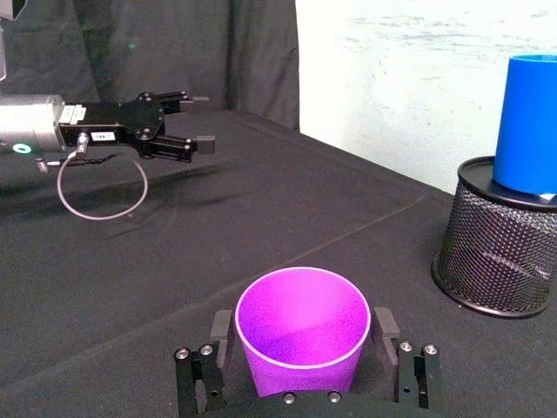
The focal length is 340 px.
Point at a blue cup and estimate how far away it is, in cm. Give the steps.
Location: (525, 167)
Edge pixels: (525, 56), (525, 192)
Size in the image = 192 − 56 = 136 px
Actual size ≈ 8.6 cm
Distance = focal length × actual size ÷ size in the image = 340 × 8.6 ÷ 136 = 21.5 cm
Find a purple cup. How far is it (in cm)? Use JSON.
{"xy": [305, 318], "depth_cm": 17.5}
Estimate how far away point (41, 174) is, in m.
0.527
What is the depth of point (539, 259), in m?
0.231
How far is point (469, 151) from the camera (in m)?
0.680
